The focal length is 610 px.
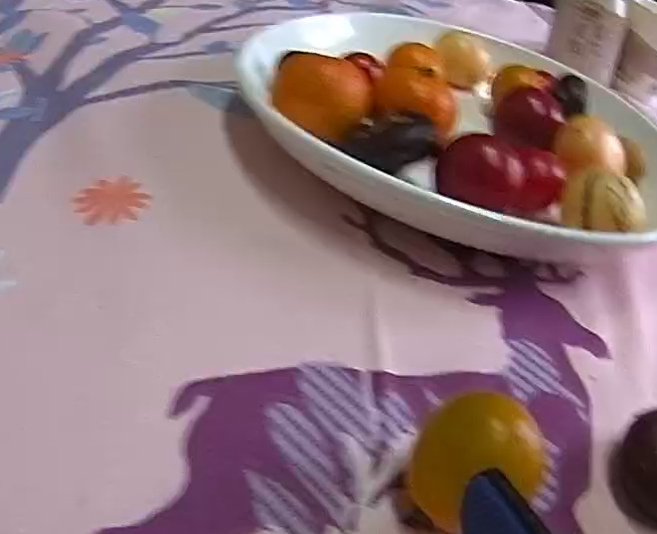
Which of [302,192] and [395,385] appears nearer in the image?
[395,385]

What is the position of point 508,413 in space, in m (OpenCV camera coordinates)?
(0.048, 0.037, 0.151)

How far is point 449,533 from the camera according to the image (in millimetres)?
157

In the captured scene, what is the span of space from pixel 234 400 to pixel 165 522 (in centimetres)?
4.5

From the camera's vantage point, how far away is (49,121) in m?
0.291

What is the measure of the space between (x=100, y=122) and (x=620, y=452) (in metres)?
0.278

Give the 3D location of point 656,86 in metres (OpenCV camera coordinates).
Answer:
(0.297, -0.160, 0.471)

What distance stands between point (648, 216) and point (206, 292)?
0.228 meters

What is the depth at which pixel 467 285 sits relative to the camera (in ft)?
0.788

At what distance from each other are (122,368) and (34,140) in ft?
0.522

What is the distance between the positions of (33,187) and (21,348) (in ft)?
0.318

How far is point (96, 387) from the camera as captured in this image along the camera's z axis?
17.2 centimetres

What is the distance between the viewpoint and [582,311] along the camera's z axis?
0.793ft

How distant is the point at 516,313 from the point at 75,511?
0.568 feet

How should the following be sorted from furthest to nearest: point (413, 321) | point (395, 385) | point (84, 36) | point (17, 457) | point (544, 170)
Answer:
point (84, 36), point (544, 170), point (413, 321), point (395, 385), point (17, 457)

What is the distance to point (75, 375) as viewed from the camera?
0.569 feet

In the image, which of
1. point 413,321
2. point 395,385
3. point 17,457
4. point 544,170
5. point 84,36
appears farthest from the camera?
point 84,36

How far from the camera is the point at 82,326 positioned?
190 mm

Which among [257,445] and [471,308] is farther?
[471,308]

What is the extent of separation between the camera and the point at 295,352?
0.198 meters

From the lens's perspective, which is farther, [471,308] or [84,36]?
[84,36]

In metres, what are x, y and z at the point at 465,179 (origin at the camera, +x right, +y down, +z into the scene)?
(0.055, -0.035, 0.239)

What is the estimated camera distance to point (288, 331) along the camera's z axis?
20.5cm
